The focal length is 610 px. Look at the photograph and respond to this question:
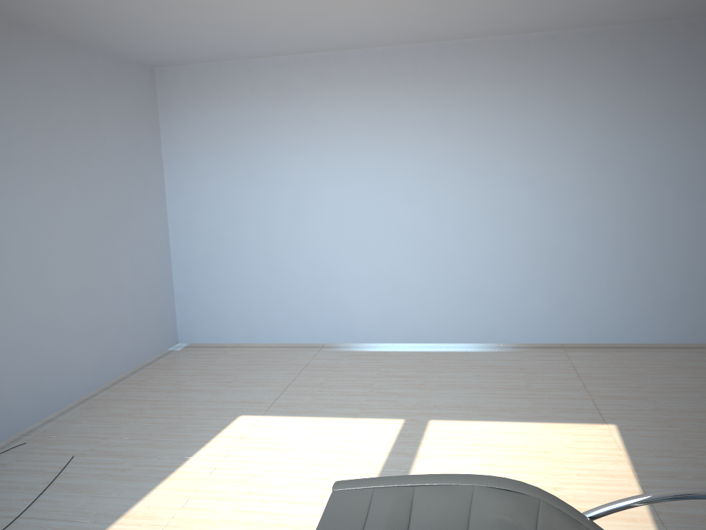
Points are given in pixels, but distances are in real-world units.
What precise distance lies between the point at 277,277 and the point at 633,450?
3.77 metres

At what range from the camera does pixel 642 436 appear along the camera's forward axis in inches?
150

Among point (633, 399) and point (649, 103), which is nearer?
point (633, 399)

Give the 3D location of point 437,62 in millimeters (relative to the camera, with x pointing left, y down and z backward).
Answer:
(-794, -1903, -5750)

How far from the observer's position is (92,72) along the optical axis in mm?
5212

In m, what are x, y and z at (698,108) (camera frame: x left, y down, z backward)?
(-3.05, -1.38, -5.40)

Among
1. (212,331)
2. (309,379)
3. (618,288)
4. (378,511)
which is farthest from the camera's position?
(212,331)

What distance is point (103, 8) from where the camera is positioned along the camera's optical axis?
424cm

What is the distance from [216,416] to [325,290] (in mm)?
2064

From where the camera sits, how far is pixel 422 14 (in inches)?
188

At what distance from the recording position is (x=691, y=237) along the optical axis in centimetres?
555

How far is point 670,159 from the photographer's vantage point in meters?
5.49

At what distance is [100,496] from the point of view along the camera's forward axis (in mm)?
3384

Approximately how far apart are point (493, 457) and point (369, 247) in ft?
9.47

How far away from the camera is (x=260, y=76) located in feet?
19.9

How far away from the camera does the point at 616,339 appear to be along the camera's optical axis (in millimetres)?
5786

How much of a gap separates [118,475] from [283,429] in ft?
3.56

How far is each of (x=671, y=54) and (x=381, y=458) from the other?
4.34 metres

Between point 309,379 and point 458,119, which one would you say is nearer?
point 309,379

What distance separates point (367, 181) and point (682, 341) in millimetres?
3317

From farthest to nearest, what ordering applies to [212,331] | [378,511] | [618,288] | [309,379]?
[212,331] > [618,288] > [309,379] > [378,511]

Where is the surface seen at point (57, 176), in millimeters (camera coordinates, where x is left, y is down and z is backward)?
(2292, -687, -4743)

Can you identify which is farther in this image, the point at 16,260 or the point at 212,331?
the point at 212,331
